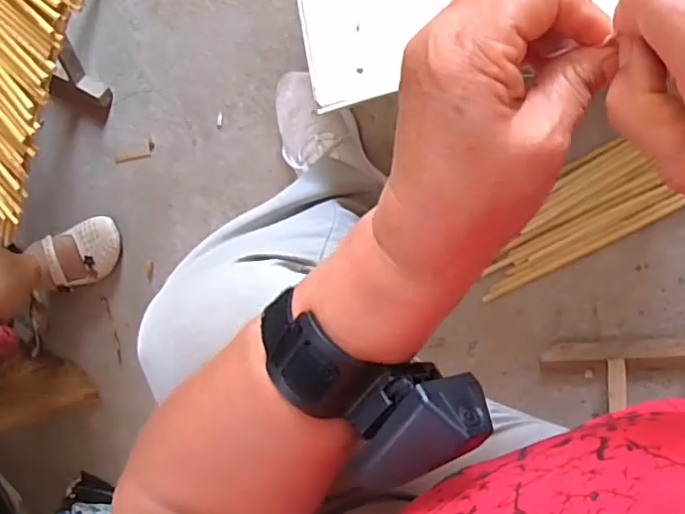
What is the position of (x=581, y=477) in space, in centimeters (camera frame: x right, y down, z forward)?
(9.3, 9.4, 22.7)

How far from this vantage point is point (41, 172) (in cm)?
100.5

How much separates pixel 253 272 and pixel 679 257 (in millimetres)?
517

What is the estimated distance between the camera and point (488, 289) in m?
0.723

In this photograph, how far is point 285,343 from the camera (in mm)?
246

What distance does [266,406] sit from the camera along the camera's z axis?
0.825ft

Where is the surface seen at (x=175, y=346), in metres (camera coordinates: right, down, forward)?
(-0.095, 0.049, 0.328)

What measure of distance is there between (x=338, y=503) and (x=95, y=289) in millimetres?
826

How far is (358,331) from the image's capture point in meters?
0.230

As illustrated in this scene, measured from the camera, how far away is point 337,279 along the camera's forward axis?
237 millimetres

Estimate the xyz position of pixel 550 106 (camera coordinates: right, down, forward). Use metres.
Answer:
(0.069, -0.051, 0.193)

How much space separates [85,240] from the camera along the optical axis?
0.949 meters

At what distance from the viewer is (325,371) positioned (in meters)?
0.235

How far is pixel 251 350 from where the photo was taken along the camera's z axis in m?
0.260
